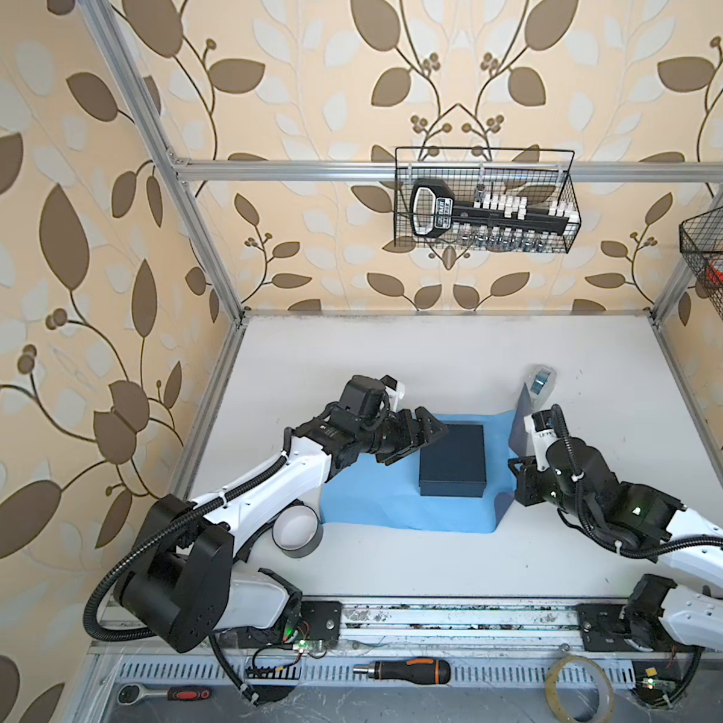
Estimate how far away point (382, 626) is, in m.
0.766
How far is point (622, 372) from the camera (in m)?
1.103
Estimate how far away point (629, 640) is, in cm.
73.2
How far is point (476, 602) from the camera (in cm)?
78.3
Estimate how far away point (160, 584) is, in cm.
43.8
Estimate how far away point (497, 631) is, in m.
0.757
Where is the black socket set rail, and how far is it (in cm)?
(511, 219), 83.0 cm
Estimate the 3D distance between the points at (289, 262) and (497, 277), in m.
0.542
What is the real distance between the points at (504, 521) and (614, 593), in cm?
22.2
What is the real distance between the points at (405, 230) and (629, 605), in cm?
77.2
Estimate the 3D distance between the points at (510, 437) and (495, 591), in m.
0.278
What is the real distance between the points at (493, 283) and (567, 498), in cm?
69.9
